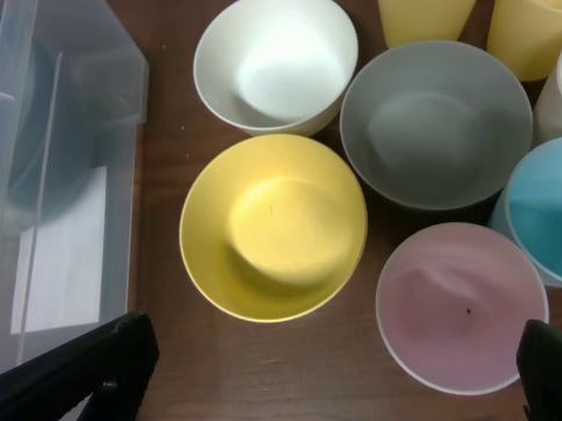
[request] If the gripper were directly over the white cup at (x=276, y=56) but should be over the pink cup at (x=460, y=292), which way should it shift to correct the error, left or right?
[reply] Right.
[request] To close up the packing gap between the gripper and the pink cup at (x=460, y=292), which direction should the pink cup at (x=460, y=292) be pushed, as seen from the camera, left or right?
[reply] Left.
